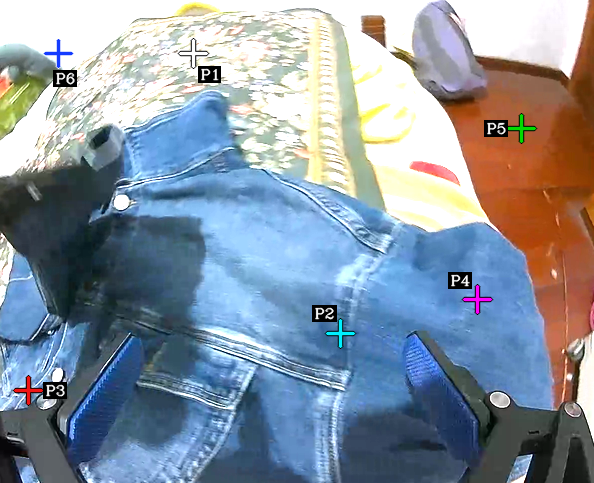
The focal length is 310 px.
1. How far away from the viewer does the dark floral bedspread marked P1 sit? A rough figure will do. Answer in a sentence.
From the viewpoint of this photo, the dark floral bedspread marked P1 is 54 cm away.
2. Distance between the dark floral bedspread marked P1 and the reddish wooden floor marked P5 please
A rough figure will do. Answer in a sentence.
Taking depth into account, the dark floral bedspread marked P1 and the reddish wooden floor marked P5 are 133 cm apart.
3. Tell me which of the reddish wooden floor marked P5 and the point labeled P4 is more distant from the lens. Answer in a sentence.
Of the reddish wooden floor marked P5 and the point labeled P4, the one farther from the camera is the reddish wooden floor marked P5.
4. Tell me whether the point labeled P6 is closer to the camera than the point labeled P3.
no
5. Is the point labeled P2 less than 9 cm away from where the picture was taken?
no
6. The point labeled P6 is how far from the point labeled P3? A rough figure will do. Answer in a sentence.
The point labeled P6 lies at a distance from the point labeled P3 of about 181 cm.
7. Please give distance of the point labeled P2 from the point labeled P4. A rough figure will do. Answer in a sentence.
A straight line from the point labeled P2 to the point labeled P4 would be 8 cm long.
